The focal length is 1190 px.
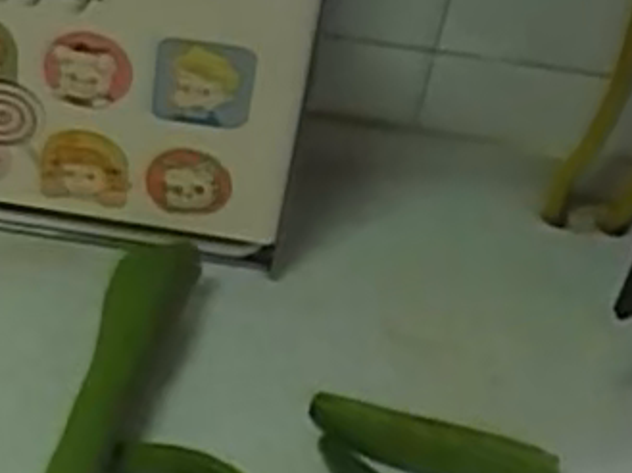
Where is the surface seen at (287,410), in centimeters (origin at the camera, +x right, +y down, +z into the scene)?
(-1.9, 10.7, 75.5)

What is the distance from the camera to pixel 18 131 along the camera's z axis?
0.767 m

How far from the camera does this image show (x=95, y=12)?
71.1 cm

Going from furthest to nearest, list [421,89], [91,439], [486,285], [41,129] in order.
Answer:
[421,89], [486,285], [41,129], [91,439]

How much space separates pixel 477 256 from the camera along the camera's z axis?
2.852ft

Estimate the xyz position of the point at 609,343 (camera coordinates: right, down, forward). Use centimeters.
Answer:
(20.0, 7.2, 86.5)

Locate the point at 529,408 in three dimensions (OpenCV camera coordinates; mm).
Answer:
(146, 118, 866)

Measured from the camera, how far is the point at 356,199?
1.013 meters

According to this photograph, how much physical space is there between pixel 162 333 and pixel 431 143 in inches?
12.90

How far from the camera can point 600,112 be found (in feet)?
3.019

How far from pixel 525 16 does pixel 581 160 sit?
0.393 ft

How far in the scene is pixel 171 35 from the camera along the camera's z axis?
716mm

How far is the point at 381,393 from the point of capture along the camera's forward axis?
0.780 metres

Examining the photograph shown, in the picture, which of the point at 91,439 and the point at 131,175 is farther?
the point at 131,175

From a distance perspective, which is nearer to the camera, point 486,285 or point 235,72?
point 235,72

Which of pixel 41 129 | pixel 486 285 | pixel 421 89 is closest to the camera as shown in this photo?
pixel 41 129

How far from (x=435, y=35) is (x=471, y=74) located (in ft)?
0.144

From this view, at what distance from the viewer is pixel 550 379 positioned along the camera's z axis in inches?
34.18

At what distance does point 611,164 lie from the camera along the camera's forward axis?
960mm

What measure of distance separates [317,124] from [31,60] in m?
0.306

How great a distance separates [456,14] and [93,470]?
461 mm

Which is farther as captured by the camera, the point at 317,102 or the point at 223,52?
the point at 317,102

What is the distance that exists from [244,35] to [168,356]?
211 mm
